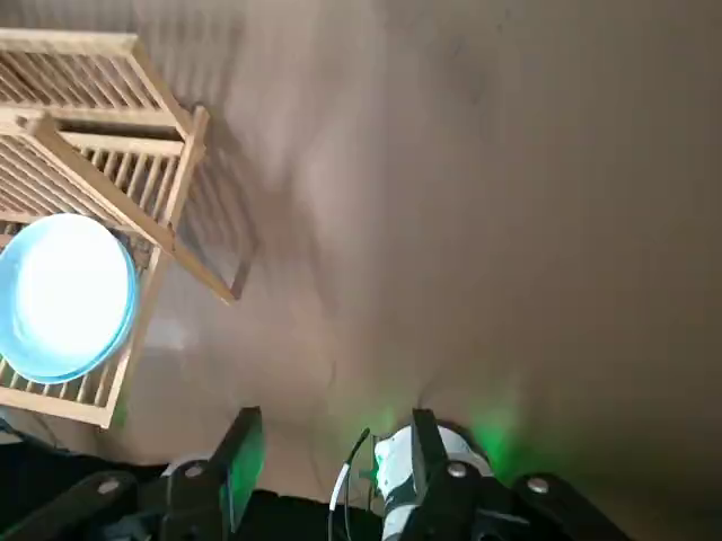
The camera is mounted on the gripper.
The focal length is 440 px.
> Depth estimate for the spot at pixel column 388, row 35, please. Answer in cm. Return JSON.
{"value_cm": 49.8}
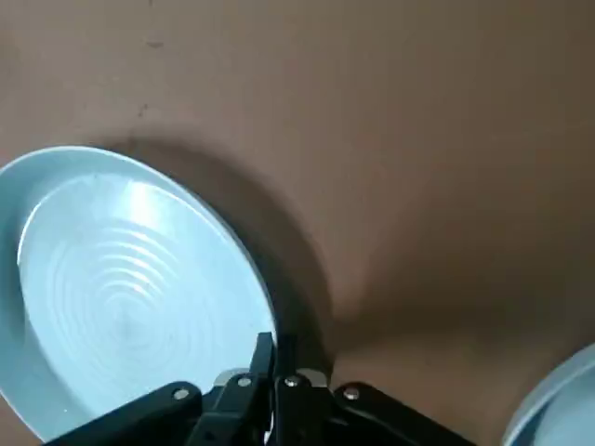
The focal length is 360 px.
> Depth estimate for the spot at pixel column 435, row 321, please. Answer in cm. Return JSON.
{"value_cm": 14.5}
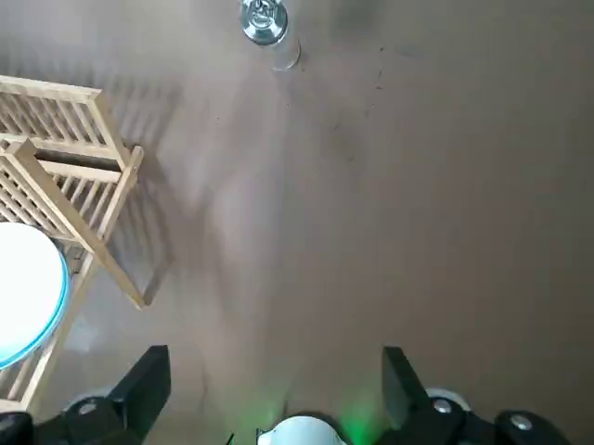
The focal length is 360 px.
> Depth estimate for the spot at pixel column 171, row 69, please. Answer in cm. Return JSON.
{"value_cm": 56.9}
